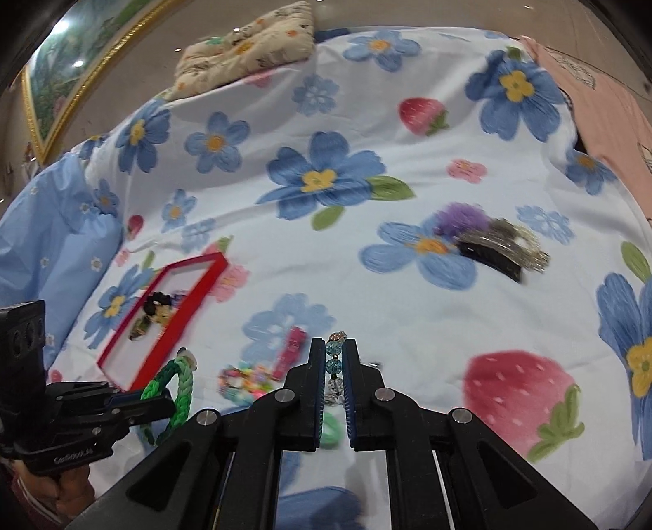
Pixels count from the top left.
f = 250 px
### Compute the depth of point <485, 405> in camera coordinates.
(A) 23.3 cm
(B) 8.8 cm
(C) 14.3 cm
C

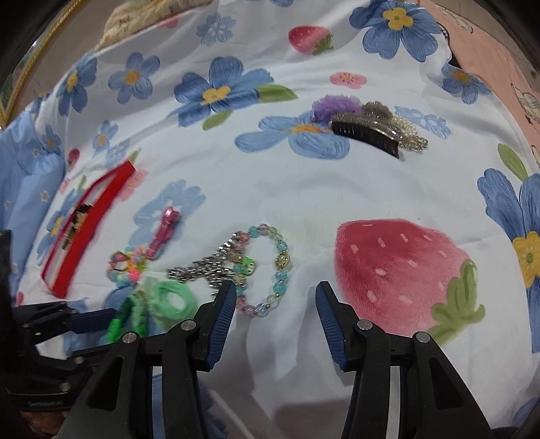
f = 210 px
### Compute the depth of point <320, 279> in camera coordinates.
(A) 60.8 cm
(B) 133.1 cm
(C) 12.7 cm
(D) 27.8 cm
C

